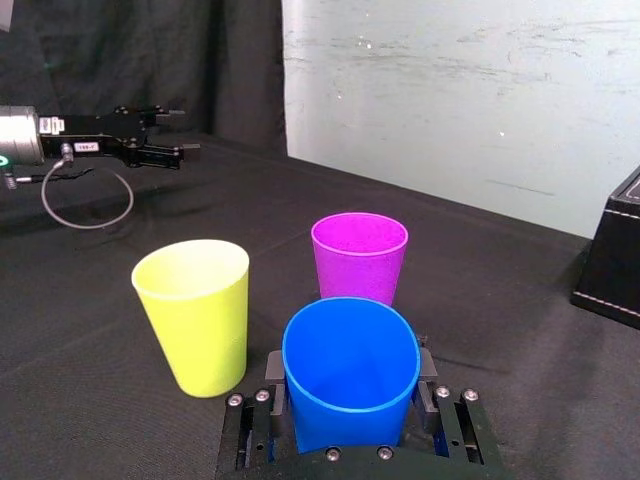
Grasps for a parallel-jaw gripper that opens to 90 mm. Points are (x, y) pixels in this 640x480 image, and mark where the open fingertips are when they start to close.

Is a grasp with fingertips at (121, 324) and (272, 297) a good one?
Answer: Yes

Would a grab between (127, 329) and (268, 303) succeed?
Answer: Yes

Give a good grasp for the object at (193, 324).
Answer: [[123, 324], [269, 293]]

